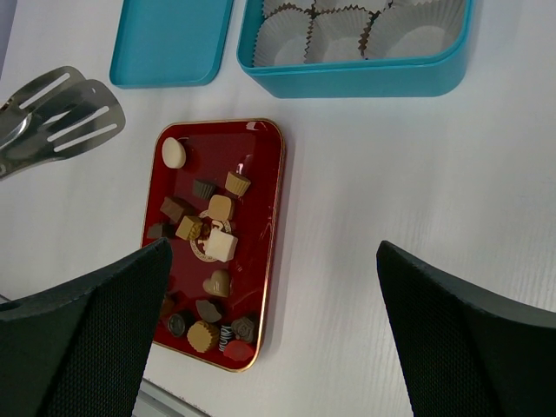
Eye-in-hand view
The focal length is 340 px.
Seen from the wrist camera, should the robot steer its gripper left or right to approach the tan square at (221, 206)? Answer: left
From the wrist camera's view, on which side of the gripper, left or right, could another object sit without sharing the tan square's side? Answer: right
